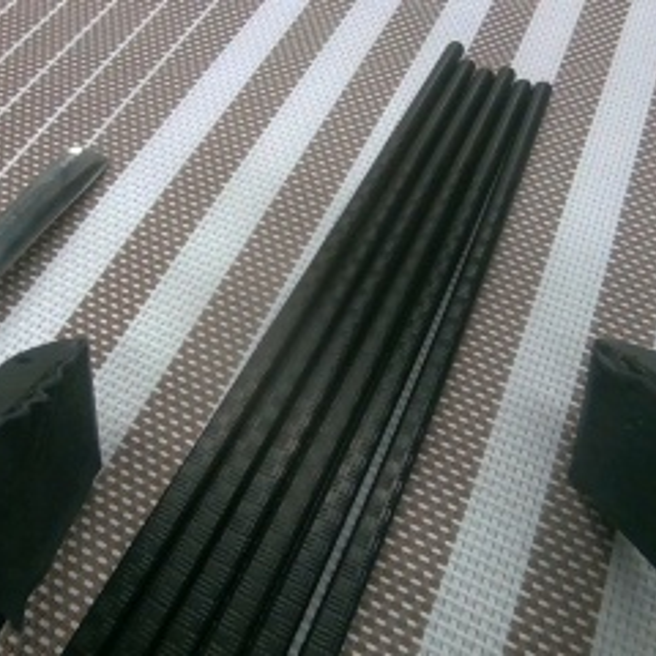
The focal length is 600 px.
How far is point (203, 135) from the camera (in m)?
0.14
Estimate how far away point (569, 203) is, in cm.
12.7
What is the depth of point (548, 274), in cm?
11.9
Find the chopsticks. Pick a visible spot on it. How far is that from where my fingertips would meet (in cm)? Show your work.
Where the fingertips would meet: pixel (327, 374), depth ≈ 11.2 cm
Chopsticks: pixel (359, 397), depth ≈ 10.2 cm
Forward = object depth - fingertip depth = 10.2 - 11.2 = -1.0 cm
Right of the fingertips ≈ 0.5 cm
Down from the fingertips ≈ 0.3 cm
Straight-line distance = √(forward² + right² + down²) = √((-1.0)² + 0.5² + 0.3²) = 1.2 cm
